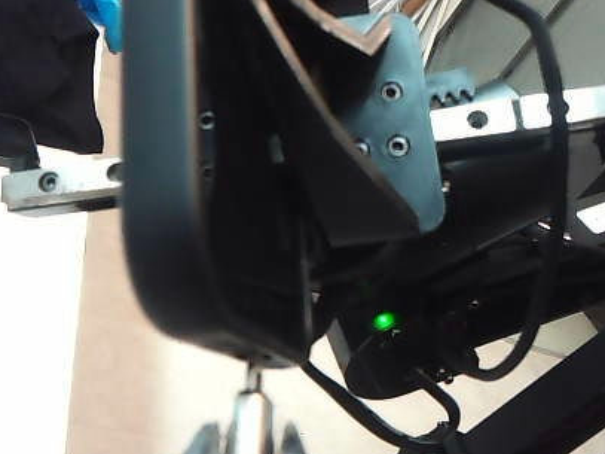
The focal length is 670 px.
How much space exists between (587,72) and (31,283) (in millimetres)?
3631

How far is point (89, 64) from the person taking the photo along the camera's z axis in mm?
788

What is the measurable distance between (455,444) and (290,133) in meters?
0.38

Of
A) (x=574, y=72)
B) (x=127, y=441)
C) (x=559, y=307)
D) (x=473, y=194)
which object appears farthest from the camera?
(x=574, y=72)

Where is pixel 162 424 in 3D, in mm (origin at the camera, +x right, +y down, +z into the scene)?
(-297, 420, 1481)

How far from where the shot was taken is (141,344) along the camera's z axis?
5.289ft

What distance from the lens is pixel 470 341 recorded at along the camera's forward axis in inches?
12.44

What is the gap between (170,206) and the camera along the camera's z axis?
0.256 ft

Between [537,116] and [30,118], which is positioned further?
[30,118]

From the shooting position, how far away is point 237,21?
11.1 centimetres

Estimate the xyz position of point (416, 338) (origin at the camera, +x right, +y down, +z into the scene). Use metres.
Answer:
(0.052, 0.051, 0.311)

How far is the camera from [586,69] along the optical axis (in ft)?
11.85

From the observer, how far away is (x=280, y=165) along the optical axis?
0.455ft

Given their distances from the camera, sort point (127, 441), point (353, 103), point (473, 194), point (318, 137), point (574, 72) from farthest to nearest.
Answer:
point (574, 72) > point (127, 441) > point (473, 194) > point (353, 103) > point (318, 137)

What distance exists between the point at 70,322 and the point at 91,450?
0.90 m

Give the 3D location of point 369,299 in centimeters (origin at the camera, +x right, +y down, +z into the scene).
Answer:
(3.0, 3.3, 30.6)

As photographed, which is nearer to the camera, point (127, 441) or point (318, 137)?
point (318, 137)

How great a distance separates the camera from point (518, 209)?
8.22 inches

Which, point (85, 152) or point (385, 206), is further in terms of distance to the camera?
point (85, 152)

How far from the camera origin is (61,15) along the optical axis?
0.75 metres

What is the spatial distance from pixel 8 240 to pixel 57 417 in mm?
172

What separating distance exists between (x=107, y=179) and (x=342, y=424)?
1.71 metres

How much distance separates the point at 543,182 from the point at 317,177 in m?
0.09
